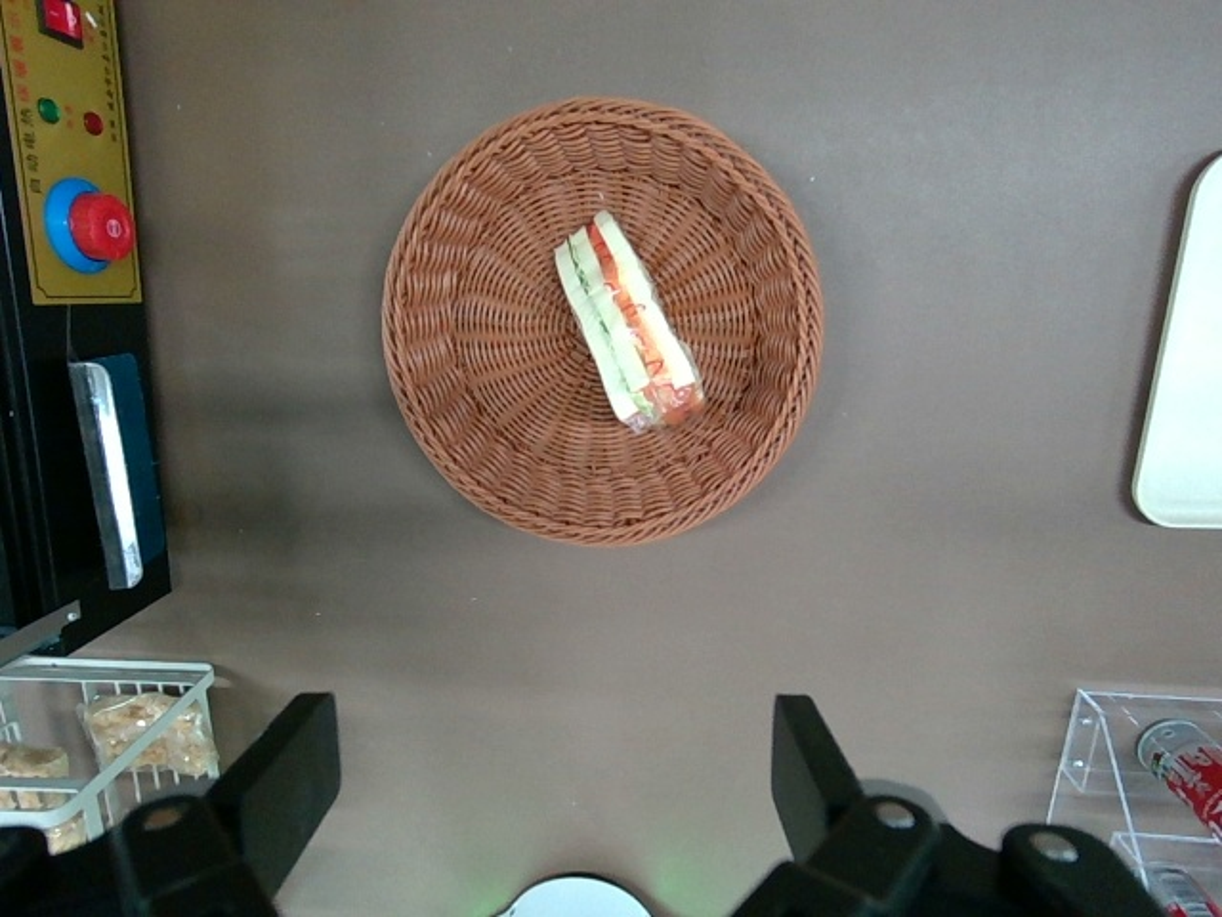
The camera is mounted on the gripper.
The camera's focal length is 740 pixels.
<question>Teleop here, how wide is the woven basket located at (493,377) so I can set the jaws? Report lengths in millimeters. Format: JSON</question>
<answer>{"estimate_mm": 290}</answer>
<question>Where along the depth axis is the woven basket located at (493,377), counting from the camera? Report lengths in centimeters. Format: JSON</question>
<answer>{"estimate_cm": 54.5}</answer>
